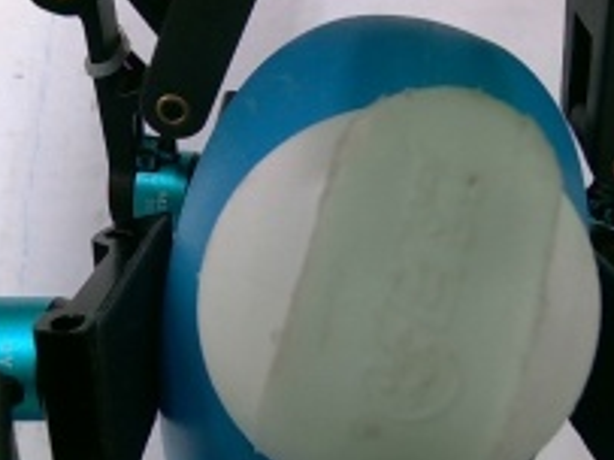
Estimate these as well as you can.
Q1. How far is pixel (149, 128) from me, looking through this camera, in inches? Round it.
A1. 5 in, roughly.

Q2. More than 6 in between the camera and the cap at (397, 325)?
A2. nope

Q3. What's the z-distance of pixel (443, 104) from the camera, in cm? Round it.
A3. Maybe 6 cm.

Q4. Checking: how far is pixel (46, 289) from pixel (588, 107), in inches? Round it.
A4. roughly 11 in

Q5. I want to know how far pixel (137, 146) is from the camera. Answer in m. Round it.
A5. About 0.11 m from the camera.

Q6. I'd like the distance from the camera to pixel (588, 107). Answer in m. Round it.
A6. The camera is 0.10 m from pixel (588, 107).

